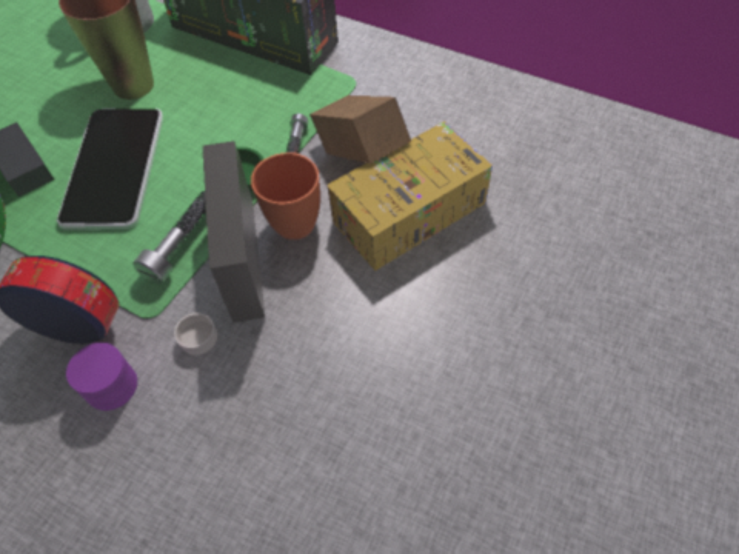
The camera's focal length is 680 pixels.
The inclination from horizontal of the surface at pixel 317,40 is 90 deg.
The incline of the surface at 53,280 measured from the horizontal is 21 deg.
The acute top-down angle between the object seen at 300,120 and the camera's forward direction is 11 deg.
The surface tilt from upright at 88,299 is 31 deg.
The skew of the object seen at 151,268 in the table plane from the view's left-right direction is 64 deg.
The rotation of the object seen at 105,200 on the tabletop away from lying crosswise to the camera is 90 deg.
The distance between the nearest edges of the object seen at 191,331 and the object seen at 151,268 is 0.04 m.
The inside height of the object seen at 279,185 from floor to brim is 0.06 m.
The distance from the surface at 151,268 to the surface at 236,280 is 0.10 m.
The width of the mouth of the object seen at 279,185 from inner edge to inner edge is 0.05 m.
